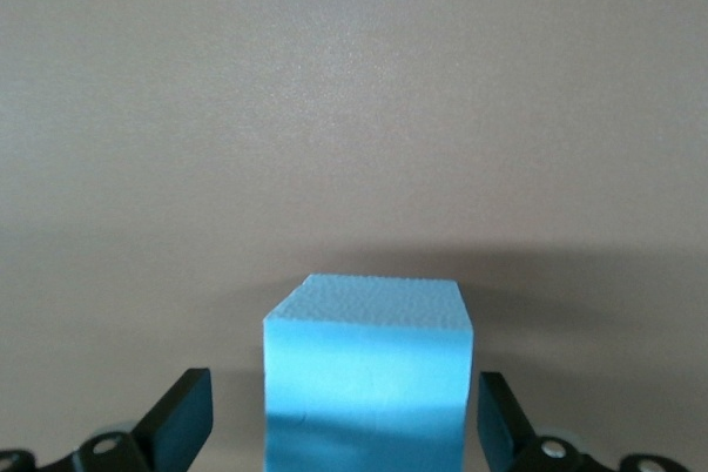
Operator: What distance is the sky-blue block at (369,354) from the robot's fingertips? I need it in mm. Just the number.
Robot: 44
